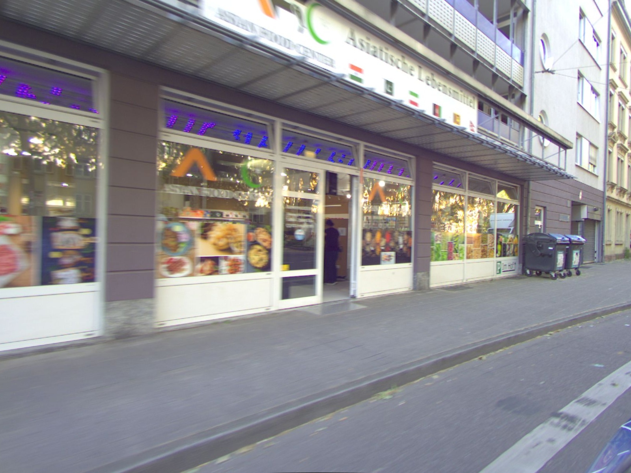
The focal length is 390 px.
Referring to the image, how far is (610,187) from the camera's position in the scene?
22301mm

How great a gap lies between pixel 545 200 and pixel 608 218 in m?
10.2

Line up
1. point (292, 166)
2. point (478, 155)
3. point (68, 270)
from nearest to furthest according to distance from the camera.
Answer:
point (68, 270) → point (292, 166) → point (478, 155)

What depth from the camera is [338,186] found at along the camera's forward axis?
1008 cm

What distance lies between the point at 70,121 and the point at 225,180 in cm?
1419

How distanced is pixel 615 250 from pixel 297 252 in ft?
75.7

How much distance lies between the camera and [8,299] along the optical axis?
3.96 metres

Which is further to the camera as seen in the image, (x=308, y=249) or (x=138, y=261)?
(x=308, y=249)

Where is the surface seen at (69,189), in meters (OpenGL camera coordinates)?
(-2.68, 0.50, -4.28)

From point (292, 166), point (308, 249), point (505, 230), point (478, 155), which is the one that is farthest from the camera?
point (505, 230)

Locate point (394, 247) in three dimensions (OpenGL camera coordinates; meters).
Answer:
(1.68, -0.23, -8.31)

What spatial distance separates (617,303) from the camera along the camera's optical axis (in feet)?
27.4

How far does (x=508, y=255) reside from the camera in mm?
12556

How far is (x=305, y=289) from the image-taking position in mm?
8439

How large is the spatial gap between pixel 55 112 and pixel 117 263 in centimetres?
168

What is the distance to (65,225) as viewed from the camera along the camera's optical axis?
4273 millimetres

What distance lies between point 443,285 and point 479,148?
3227 mm

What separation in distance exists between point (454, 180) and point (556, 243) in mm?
3822

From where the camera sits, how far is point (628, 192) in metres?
25.8

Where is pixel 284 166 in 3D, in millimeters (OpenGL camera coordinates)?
(-501, 1078, -6260)

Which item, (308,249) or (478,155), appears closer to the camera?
(478,155)

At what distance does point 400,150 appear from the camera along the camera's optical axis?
8355 mm
